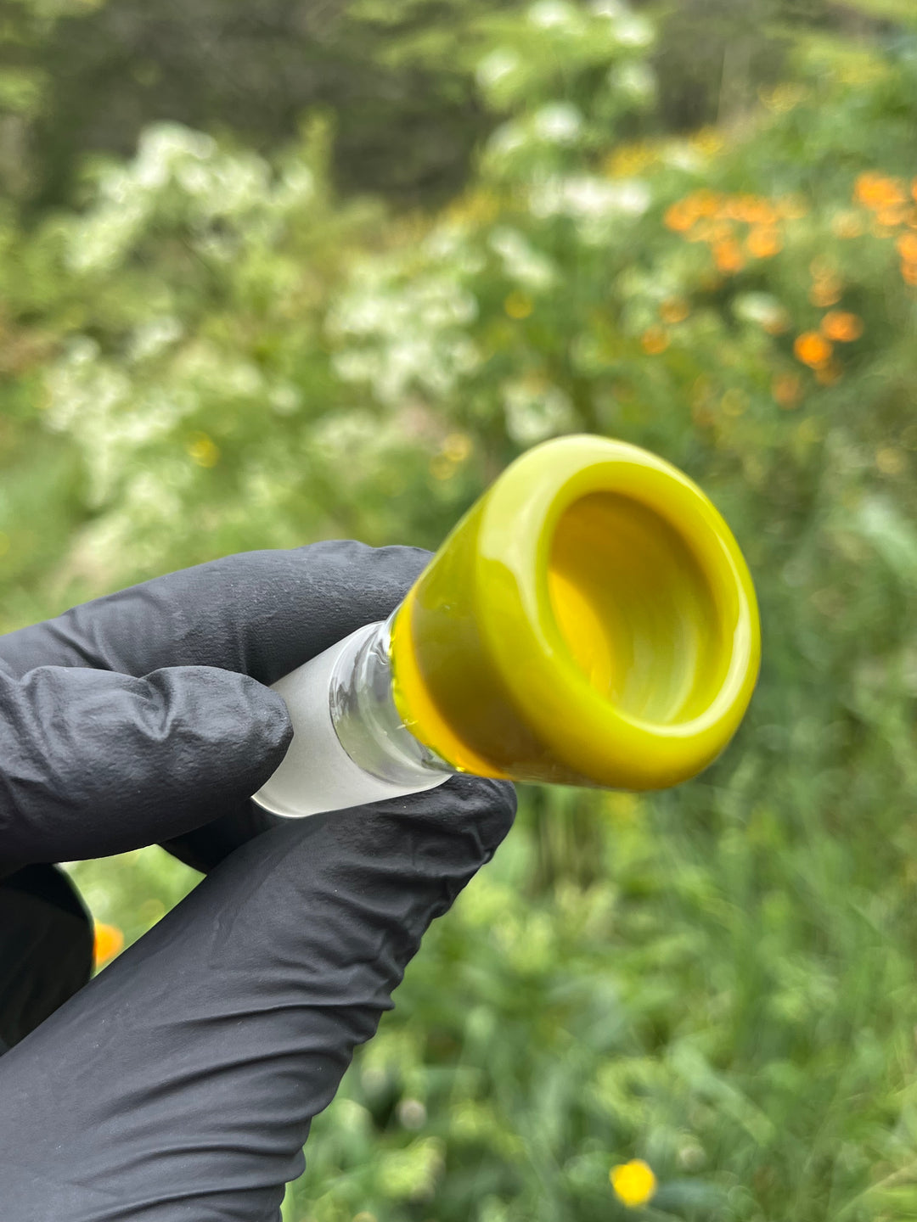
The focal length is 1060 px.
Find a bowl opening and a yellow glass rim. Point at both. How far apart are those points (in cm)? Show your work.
Bowl opening: pixel (636, 610), depth ≈ 10.4 cm
Yellow glass rim: pixel (541, 633), depth ≈ 8.6 cm
Gap in the image plane ≈ 1.1 cm
Depth gap = 10.4 - 8.6 = 1.8 cm
Total distance = √(gap in the image plane² + depth gap²) = √(1.1² + 1.8²) = 2.1 cm
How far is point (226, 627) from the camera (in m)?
0.146
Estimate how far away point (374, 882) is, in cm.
13.6
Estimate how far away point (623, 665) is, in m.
0.104
